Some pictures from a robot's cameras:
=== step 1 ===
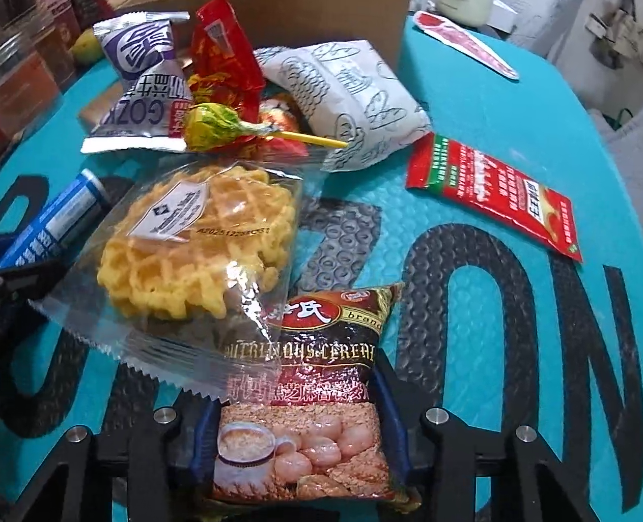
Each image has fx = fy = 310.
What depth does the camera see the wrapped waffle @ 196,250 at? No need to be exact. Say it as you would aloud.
Ten centimetres

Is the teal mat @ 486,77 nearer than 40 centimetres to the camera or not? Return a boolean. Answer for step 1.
True

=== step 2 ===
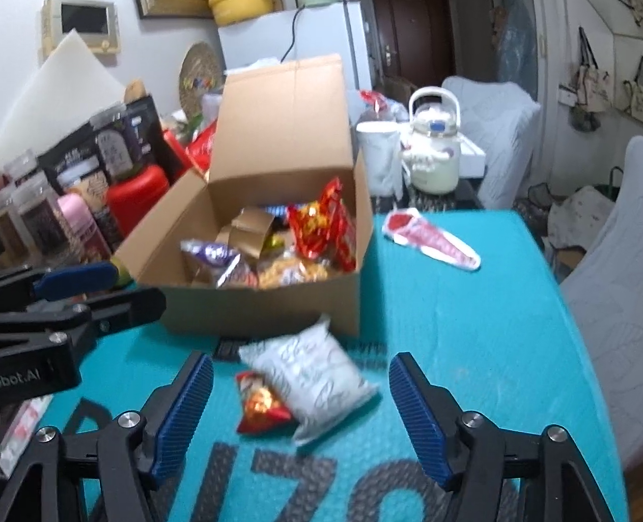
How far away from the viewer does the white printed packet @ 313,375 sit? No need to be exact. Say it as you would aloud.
Twenty-three centimetres

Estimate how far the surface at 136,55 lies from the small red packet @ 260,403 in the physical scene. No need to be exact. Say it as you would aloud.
Eighty-nine centimetres

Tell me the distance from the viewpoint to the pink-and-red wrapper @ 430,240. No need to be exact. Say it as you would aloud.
Forty-one centimetres

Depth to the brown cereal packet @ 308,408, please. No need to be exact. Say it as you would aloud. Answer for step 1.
Eight centimetres

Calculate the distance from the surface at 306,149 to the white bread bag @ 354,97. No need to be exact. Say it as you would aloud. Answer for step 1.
Four centimetres

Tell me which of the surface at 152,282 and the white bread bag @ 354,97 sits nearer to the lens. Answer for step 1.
The surface at 152,282

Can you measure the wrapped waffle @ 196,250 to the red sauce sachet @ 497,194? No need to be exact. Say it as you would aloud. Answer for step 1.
Seventeen centimetres

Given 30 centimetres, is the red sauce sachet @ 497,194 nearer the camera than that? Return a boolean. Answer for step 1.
True

